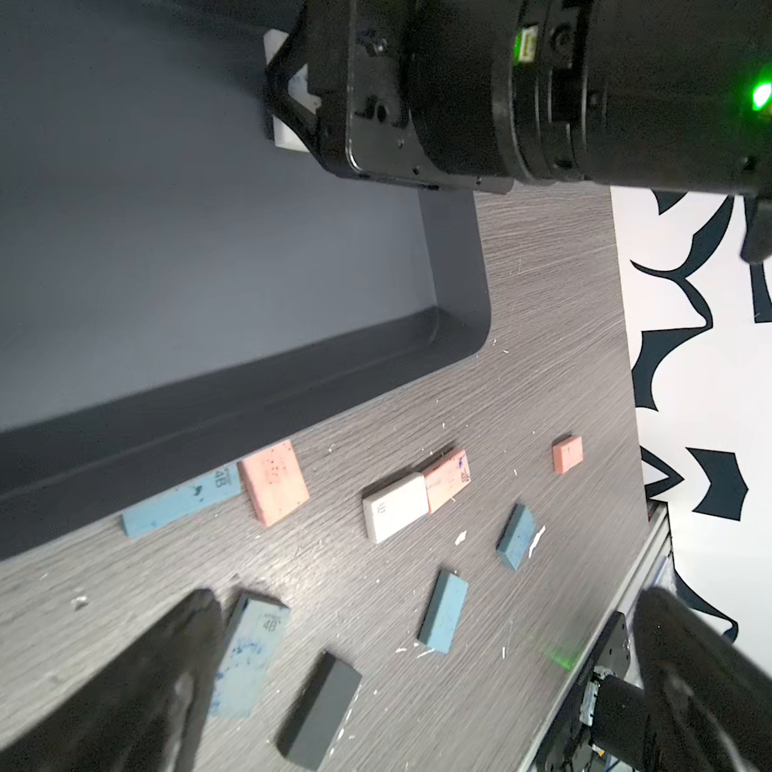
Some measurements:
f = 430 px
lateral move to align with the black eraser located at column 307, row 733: 6 cm to the left
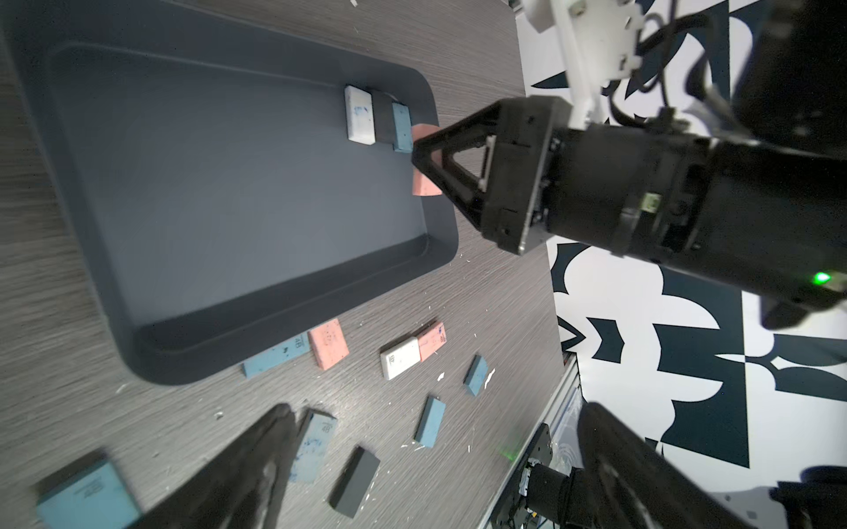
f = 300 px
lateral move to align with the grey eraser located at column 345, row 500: 7 cm to the left
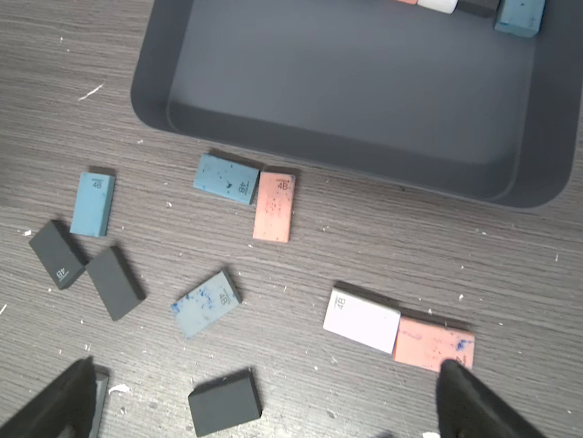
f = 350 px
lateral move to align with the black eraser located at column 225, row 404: 3 cm to the left
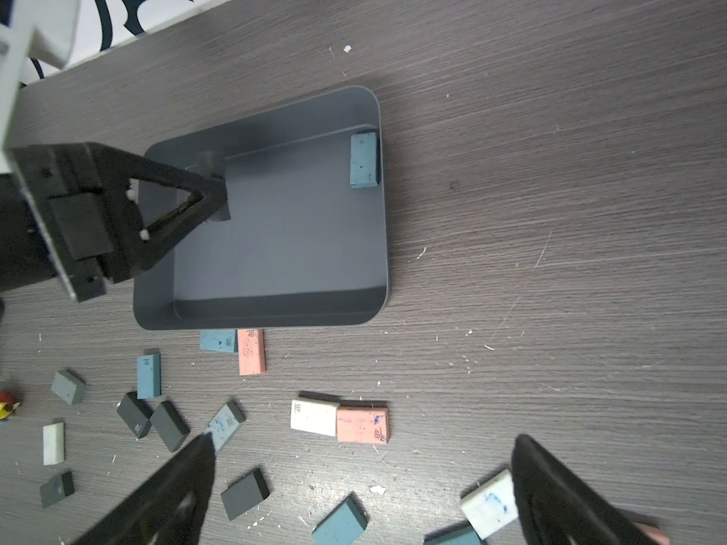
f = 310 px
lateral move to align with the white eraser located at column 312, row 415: 5 cm to the left
